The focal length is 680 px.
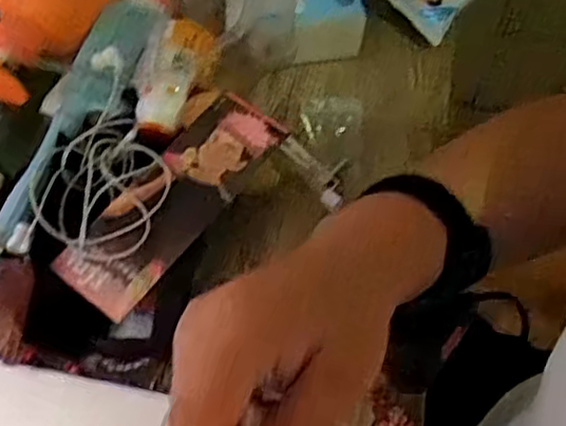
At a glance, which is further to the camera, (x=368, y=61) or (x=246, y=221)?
(x=368, y=61)

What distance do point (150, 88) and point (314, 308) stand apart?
0.316 meters

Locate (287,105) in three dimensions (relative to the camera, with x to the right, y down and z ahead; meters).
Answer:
(0.004, -0.094, 0.590)

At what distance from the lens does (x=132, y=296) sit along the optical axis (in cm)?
45.5

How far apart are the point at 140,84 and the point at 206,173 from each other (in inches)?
3.95

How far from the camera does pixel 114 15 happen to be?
0.544m

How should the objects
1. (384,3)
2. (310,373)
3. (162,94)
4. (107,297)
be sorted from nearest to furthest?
(310,373), (107,297), (162,94), (384,3)

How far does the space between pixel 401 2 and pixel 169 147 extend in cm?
25.7

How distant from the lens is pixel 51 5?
552 mm

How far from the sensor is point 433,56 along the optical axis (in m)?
0.602

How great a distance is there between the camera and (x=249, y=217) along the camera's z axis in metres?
0.489

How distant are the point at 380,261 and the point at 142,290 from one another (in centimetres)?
20.3

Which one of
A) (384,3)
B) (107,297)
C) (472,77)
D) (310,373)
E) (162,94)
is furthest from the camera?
(472,77)

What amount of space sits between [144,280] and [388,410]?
0.181 metres

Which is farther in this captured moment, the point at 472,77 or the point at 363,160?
the point at 472,77

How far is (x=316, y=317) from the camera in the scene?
0.861 feet

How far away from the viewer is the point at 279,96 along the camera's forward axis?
1.928 ft

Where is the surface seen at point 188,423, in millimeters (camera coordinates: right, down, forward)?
(-29, 66, 221)

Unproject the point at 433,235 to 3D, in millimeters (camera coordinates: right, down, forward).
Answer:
(71, 11, 320)

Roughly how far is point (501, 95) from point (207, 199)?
1.625 feet

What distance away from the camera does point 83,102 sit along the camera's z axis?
1.780 feet

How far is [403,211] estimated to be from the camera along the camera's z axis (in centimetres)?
31.9

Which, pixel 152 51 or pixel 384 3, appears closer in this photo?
pixel 152 51
